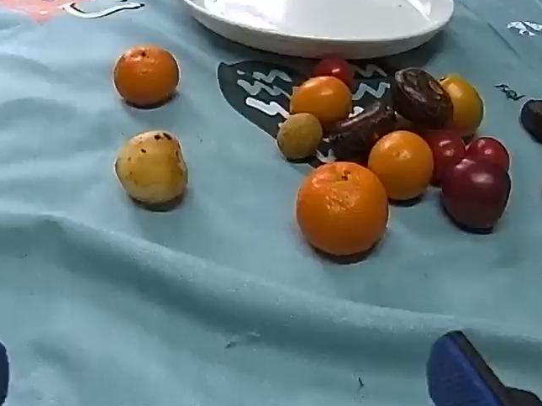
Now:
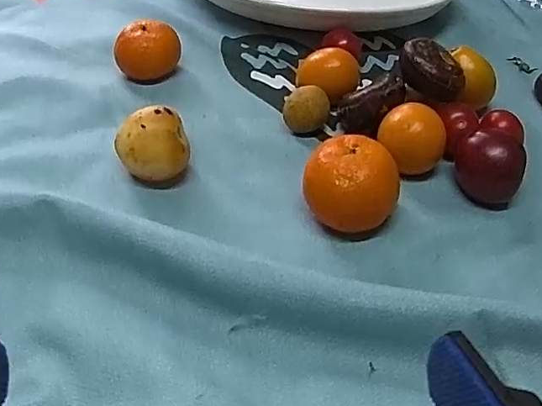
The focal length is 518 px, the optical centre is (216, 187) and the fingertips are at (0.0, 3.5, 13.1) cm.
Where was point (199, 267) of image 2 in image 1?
[196, 287]
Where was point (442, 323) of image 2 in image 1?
[429, 339]
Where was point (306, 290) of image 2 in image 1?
[299, 309]
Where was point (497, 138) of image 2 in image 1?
[483, 165]
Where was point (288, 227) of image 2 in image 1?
[281, 249]
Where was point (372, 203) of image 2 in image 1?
[362, 227]
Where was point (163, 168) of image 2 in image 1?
[162, 191]
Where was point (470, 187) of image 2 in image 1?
[456, 211]
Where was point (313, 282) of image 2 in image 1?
[305, 302]
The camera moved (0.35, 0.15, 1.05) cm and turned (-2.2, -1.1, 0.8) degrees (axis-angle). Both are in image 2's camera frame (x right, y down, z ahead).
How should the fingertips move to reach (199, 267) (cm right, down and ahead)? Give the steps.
Same point in image 1: (196, 287)
Lens distortion: small
Corrected for the turn = (196, 287) rotated by (2.2, 1.1, -0.8) degrees = (207, 267)
Parallax in x = 207 - 199 = 8 px, too small to triangulate
Depth ≈ 21.5 cm
Right of the camera = (x - centre x) * depth / focal length = (199 - 216) * 21.5 / 518 = -0.7 cm
Down from the camera = (y - centre y) * depth / focal length = (267 - 187) * 21.5 / 518 = 3.3 cm
From the fingertips = (right, down, depth) - fingertips = (-0.7, 3.3, 21.5) - (0.0, 3.5, 13.1) = (-0.7, -0.2, 8.4) cm
Between the fingers? no
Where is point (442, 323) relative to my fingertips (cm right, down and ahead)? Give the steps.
Same point in image 1: (429, 339)
Lens distortion: too large to triangulate
Depth ≈ 18.0 cm
Right of the camera ≈ 8.6 cm
Down from the camera ≈ 5.2 cm
From the fingertips = (right, down, depth) - fingertips = (8.6, 5.2, 18.0) - (0.0, 3.5, 13.1) = (8.6, 1.7, 4.9) cm
Between the fingers? no
